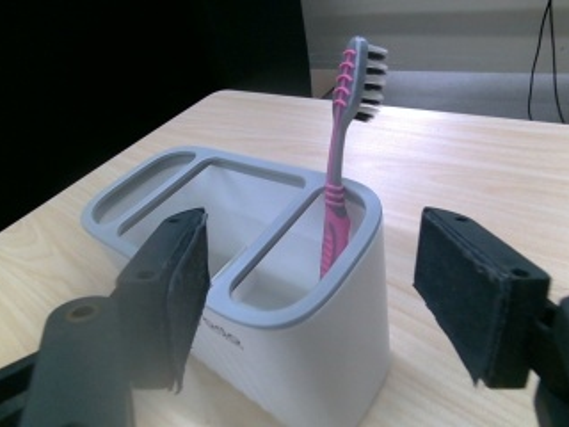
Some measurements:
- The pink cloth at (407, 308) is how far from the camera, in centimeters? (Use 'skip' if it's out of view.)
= skip
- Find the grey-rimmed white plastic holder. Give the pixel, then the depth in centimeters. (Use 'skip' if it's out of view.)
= (320, 342), 13.7 centimeters
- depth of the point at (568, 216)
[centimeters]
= 26.9
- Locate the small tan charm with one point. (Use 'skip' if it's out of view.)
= skip
